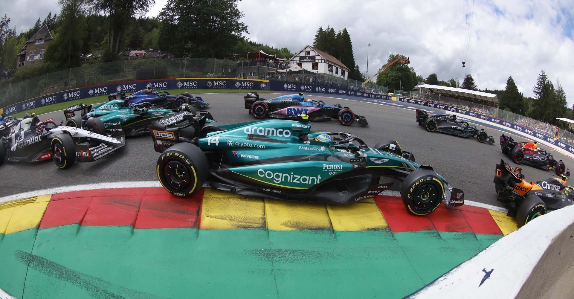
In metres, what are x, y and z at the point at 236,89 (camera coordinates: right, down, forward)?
(-4.44, -5.31, 27.39)

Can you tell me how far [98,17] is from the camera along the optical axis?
4809 cm

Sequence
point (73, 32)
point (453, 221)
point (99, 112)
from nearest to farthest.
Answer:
point (453, 221) < point (99, 112) < point (73, 32)

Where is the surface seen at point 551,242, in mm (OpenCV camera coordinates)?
(1758, 622, 2068)

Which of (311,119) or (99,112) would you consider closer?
(99,112)

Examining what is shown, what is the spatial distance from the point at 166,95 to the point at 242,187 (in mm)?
9866

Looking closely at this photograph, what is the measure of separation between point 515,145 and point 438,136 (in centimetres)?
295

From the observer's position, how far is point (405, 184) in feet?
19.1

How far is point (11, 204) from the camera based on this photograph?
5.75 metres

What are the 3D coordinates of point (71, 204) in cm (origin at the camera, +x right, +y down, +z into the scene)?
(-379, 97, 545)

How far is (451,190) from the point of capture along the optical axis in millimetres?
6090

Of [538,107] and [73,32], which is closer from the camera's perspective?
[73,32]

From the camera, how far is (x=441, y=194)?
586 cm

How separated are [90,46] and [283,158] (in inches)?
2233

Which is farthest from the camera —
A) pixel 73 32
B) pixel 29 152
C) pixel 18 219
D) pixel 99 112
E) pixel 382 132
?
pixel 73 32

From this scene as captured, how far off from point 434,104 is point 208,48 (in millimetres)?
33556

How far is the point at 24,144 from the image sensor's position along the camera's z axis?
783cm

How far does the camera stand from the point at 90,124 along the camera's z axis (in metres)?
8.66

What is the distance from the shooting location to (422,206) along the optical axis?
5926 mm

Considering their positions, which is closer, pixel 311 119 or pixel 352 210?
pixel 352 210

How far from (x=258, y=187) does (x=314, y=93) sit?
82.7ft

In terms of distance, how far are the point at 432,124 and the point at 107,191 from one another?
13.7 meters

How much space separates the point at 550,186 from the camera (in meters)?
7.07
